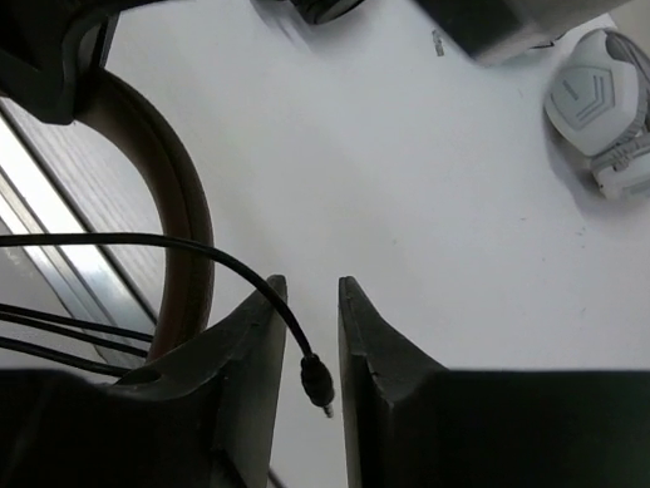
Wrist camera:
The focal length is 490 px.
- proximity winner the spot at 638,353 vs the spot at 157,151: spot at 157,151
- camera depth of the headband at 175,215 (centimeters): 14
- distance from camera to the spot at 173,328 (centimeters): 14
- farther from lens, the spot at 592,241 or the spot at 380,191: spot at 592,241
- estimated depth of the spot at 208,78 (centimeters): 40
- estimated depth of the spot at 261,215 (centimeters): 39
